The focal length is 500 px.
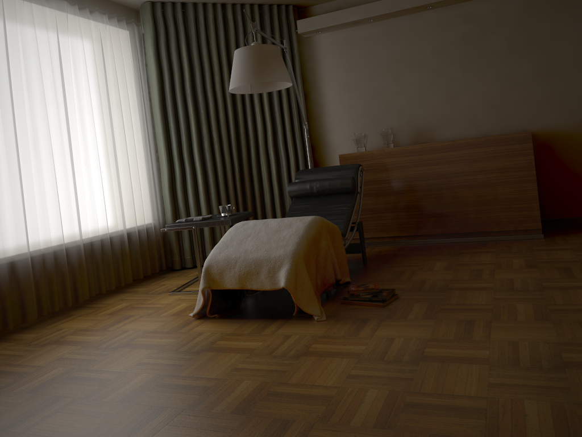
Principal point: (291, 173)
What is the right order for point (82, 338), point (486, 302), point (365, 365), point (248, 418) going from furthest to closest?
point (82, 338) → point (486, 302) → point (365, 365) → point (248, 418)

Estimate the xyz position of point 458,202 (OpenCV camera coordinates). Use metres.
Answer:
(1.47, 0.25, 4.40)

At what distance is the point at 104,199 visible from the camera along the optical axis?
13.0 feet

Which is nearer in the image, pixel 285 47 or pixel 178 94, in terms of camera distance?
pixel 285 47

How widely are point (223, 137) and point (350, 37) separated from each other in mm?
1661

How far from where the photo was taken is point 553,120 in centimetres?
446

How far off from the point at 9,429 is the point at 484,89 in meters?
4.35

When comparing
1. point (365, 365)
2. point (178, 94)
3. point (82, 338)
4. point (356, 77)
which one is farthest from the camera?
point (356, 77)

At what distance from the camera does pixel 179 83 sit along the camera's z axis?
4639 mm

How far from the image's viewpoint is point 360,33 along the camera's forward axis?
5.09 m

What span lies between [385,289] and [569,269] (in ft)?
3.87

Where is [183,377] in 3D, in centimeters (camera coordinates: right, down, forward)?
(-46, 88, 216)

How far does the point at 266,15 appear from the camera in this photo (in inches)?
197

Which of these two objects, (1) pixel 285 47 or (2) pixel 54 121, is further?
(1) pixel 285 47

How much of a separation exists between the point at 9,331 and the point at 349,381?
2421 millimetres

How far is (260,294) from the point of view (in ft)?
11.2

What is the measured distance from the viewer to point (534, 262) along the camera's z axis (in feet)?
11.2

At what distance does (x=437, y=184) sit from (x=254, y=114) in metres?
1.87

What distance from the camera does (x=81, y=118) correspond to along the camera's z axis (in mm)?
3845

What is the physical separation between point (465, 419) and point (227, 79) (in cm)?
385

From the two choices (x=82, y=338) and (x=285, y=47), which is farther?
(x=285, y=47)

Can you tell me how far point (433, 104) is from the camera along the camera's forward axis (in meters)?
4.85

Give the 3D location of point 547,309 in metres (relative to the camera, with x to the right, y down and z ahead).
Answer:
(1.26, 0.67, 2.46)
